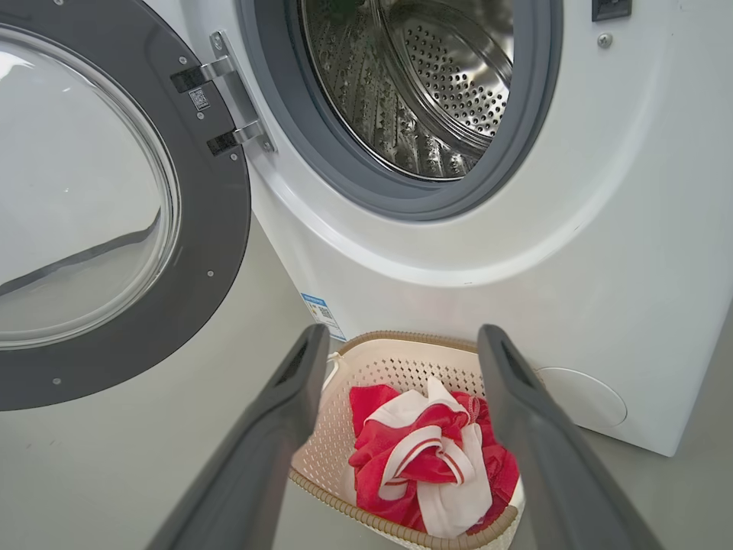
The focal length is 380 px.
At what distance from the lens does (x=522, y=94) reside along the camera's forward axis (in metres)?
0.265

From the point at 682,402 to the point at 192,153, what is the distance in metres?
0.564

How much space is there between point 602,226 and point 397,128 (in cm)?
41.4

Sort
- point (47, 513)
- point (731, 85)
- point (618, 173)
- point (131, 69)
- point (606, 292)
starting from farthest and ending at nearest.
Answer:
point (47, 513) → point (131, 69) → point (606, 292) → point (618, 173) → point (731, 85)

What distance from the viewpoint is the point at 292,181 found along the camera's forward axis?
20.22 inches

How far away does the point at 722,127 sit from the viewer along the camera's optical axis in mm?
194

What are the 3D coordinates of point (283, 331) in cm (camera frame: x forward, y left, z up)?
(83.0, 17.9, -12.6)

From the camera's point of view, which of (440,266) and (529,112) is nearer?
(529,112)

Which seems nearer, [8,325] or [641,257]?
[641,257]

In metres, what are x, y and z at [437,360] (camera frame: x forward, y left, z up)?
(0.493, -0.096, -0.115)

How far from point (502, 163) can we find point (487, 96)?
14.73 inches

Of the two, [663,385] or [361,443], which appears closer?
[663,385]

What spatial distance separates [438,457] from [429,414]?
2.11 inches

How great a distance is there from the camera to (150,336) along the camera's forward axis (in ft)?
1.548

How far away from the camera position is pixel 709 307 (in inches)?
10.07

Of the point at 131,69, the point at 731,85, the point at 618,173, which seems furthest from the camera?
the point at 131,69

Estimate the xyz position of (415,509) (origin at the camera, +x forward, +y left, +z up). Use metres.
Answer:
(0.371, -0.050, -0.237)

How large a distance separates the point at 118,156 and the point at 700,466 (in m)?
0.706

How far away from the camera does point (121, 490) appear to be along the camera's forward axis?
2.029ft

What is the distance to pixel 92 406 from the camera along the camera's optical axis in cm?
84.5

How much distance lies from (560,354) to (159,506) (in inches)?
23.60

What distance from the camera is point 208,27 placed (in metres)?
0.418

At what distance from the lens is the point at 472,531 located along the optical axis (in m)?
0.356
